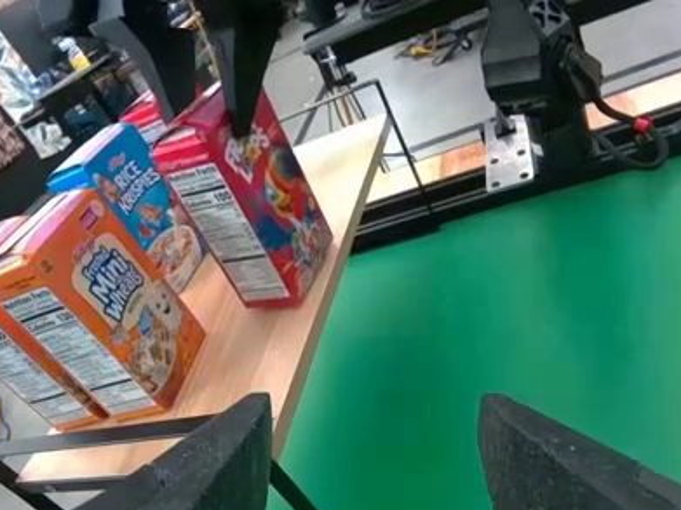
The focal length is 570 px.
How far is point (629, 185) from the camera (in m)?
0.536
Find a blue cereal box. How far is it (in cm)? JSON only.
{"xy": [108, 166], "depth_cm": 41.4}
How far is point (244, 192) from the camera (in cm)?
31.9
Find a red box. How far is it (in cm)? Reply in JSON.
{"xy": [237, 180], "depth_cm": 31.4}
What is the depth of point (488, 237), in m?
0.579
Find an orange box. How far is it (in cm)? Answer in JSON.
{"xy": [74, 281], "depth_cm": 29.5}
